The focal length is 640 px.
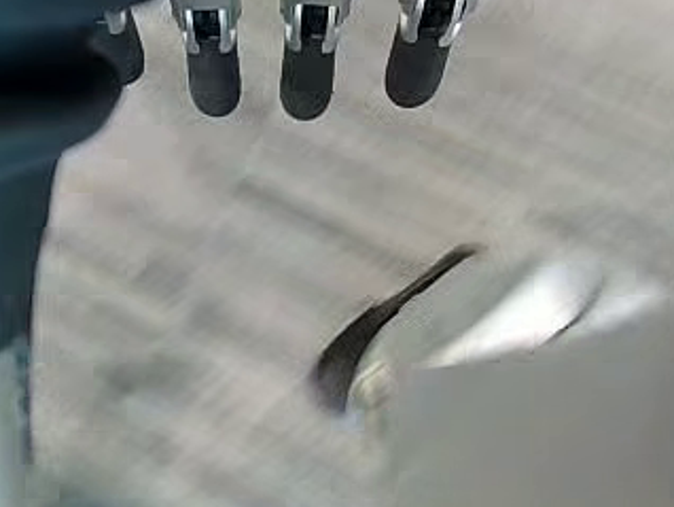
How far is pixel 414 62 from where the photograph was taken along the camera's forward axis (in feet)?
0.528

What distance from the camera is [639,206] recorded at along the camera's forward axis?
1.816 ft

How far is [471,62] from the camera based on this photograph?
589mm

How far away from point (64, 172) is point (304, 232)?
0.231 metres

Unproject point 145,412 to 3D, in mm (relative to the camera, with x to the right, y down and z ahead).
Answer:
(-167, 138, 546)

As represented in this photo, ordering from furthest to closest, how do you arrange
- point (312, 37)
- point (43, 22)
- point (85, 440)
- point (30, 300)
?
point (85, 440), point (312, 37), point (30, 300), point (43, 22)

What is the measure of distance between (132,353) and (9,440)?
0.507 m

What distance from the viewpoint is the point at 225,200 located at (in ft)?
1.853

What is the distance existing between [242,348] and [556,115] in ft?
1.102

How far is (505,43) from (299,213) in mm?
239

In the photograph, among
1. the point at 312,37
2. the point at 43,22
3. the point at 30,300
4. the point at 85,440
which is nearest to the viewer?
the point at 43,22

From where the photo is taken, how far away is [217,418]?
0.545 metres

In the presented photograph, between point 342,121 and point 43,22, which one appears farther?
point 342,121

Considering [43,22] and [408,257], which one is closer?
[43,22]

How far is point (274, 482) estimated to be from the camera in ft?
1.774

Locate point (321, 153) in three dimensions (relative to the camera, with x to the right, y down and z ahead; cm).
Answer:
(-1.5, -8.9, 57.1)

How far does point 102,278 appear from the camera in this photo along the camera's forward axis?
557 millimetres

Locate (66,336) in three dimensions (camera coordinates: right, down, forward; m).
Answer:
(-0.242, 0.075, 0.552)

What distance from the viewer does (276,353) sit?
1.810ft

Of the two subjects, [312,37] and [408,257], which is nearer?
[312,37]

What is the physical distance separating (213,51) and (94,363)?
457 mm

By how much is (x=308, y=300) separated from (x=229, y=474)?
0.524 ft

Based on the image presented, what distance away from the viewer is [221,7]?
0.144m
